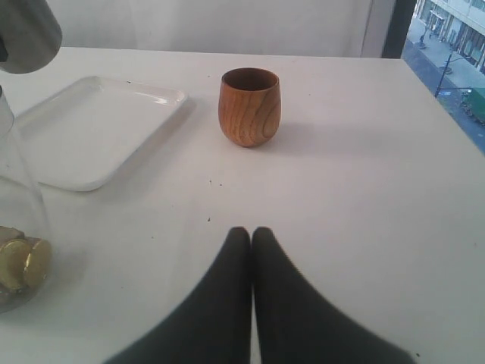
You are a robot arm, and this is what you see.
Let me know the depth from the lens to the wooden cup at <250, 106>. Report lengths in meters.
0.416 meters or so.

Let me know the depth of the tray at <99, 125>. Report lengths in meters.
0.494 meters or so.

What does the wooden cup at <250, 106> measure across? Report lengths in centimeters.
roughly 7.3 centimeters

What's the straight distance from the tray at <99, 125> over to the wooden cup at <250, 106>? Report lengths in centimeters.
My estimate is 21.2 centimeters.

